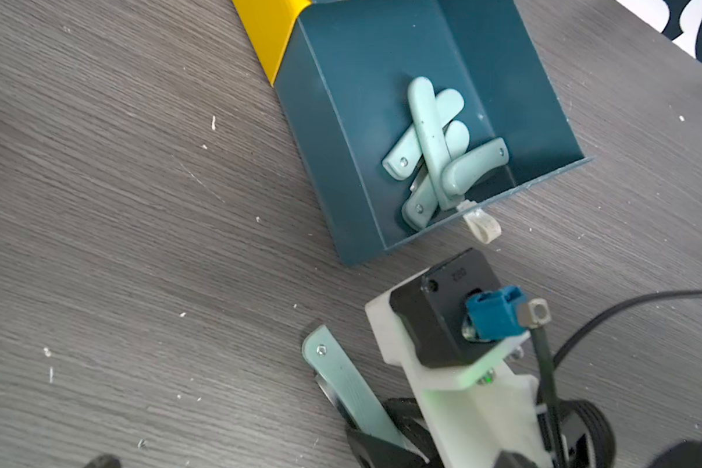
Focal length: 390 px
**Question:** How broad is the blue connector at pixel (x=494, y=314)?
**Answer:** The blue connector at pixel (x=494, y=314) is approximately 1.6 cm in width.

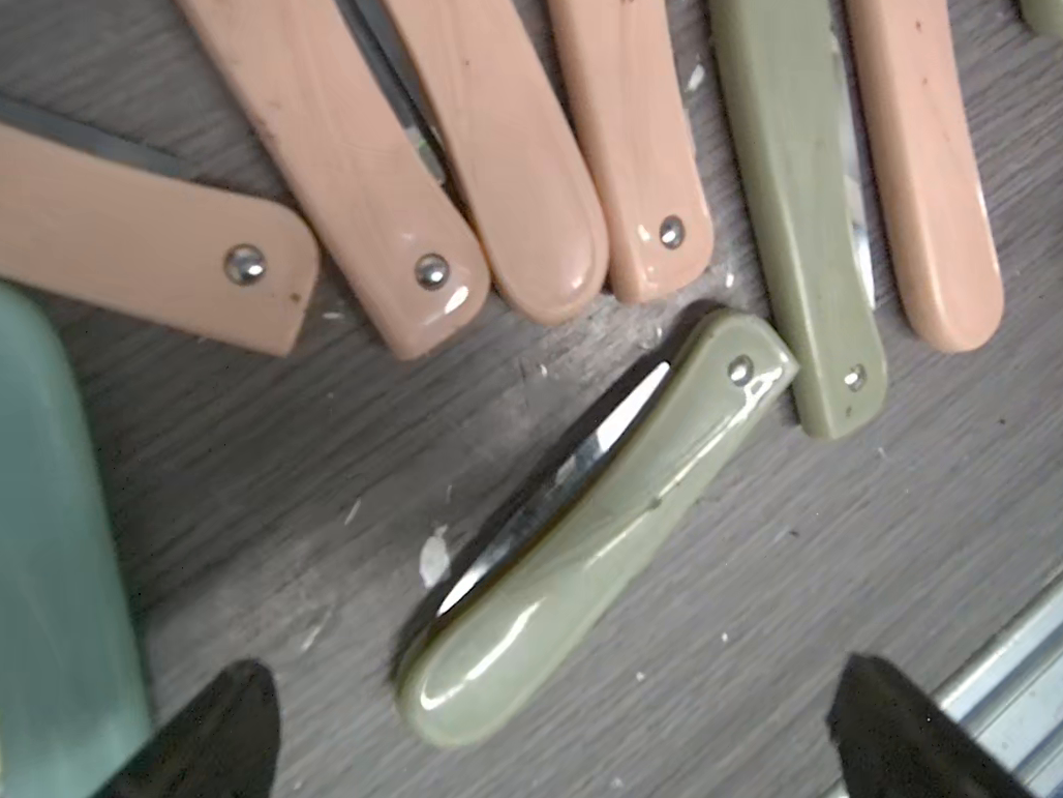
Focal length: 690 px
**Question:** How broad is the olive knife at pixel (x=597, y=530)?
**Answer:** The olive knife at pixel (x=597, y=530) is approximately 2.8 cm in width.

